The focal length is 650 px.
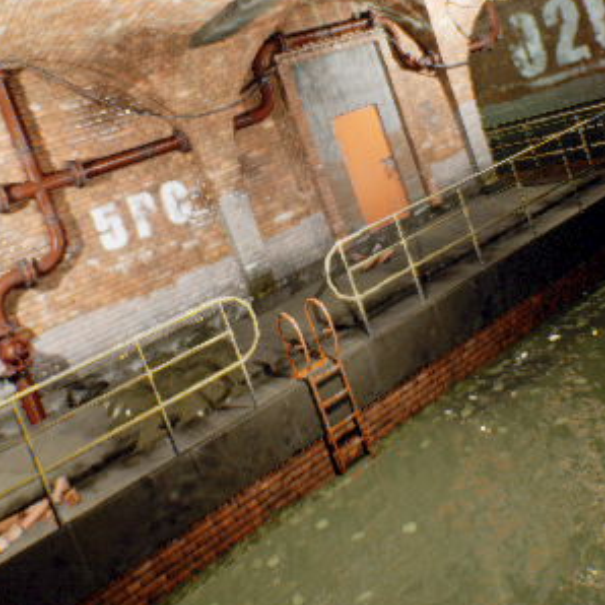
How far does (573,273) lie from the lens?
10542mm

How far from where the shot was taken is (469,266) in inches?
389

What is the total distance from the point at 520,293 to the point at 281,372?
3891 millimetres

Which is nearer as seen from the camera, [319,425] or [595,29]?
[319,425]

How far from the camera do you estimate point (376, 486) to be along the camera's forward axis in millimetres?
8395

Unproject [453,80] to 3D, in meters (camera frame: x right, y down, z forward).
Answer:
(2.89, -4.27, 11.80)

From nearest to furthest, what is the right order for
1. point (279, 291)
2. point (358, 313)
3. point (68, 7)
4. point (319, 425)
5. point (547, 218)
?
point (68, 7) → point (319, 425) → point (358, 313) → point (279, 291) → point (547, 218)

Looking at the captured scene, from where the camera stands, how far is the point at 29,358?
8499 millimetres

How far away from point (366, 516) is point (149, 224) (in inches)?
187

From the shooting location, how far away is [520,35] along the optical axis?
67.3 feet

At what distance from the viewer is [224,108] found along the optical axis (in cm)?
917

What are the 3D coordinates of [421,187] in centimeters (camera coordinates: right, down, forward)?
(217, -216, 1166)

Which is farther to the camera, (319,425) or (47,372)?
(47,372)

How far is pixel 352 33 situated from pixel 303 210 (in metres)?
3.37

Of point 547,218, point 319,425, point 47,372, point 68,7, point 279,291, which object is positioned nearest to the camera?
point 68,7

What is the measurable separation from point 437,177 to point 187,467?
7.28 m

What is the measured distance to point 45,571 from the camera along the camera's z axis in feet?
21.5

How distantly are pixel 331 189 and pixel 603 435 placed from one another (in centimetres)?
584

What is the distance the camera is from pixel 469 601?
9446mm

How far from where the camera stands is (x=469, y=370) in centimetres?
939

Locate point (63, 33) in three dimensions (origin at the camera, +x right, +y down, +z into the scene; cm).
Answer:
(-272, -307, 694)

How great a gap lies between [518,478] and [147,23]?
8.02m

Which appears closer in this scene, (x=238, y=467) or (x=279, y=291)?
(x=238, y=467)
